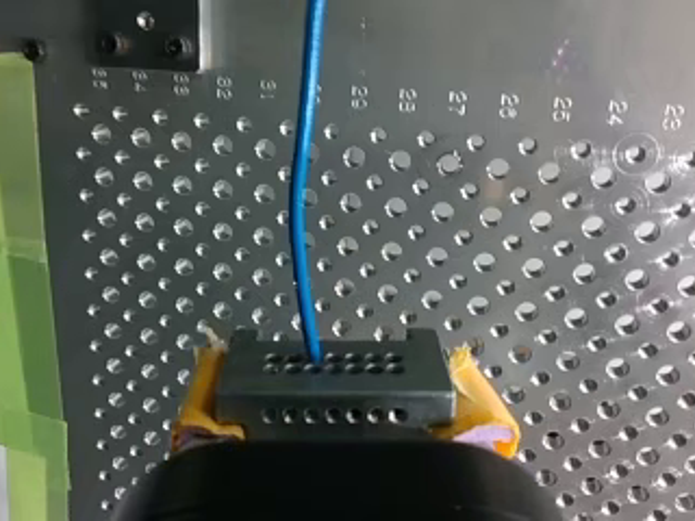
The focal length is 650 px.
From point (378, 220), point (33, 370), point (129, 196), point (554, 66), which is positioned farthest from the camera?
point (33, 370)

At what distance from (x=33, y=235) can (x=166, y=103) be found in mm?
102

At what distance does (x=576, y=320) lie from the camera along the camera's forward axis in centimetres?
28.4

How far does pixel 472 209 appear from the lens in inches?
10.92

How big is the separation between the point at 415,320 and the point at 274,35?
0.451 ft

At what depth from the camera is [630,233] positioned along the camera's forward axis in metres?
0.27

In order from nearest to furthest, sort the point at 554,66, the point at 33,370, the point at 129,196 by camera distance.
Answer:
1. the point at 554,66
2. the point at 129,196
3. the point at 33,370

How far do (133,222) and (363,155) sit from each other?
11.7 cm

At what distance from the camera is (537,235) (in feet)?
0.90

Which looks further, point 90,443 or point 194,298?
point 90,443

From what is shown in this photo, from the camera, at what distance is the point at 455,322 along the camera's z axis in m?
0.30

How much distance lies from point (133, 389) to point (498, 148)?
220 mm

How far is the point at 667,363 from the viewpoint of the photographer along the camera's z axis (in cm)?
27.9

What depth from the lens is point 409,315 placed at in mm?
300

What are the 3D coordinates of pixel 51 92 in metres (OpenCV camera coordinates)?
(-0.138, -0.078, 0.302)

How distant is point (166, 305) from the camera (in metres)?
0.32

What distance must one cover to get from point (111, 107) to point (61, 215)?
6.2 cm

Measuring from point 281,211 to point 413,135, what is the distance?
68mm

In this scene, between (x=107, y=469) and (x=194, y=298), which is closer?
(x=194, y=298)

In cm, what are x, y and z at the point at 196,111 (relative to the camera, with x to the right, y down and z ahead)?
(-6.7, -6.6, 29.0)

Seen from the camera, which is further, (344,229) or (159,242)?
(159,242)

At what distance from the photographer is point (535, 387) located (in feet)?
0.96

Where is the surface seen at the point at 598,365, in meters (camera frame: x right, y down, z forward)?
(0.108, 0.045, 0.285)
